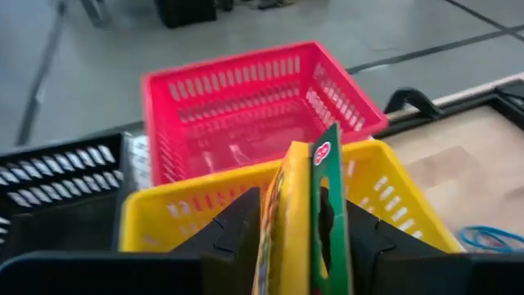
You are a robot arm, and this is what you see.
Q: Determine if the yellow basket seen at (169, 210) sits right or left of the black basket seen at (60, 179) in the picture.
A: right
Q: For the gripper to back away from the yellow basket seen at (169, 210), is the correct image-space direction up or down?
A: up
